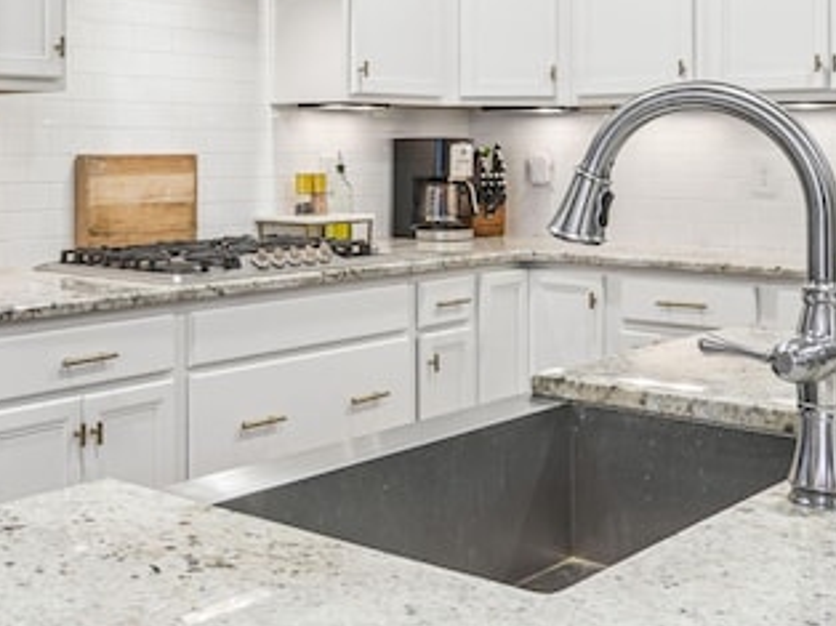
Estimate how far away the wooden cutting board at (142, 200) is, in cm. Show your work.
Opposite edges: (72, 200), (198, 200)
Physical span: about 38.2 cm
Span in the image = 198 - 72 = 126 px
Focal length: about 1300 px
Depth = focal length * physical span / span in the image = 1300 * 38.2 / 126 = 394.1 cm
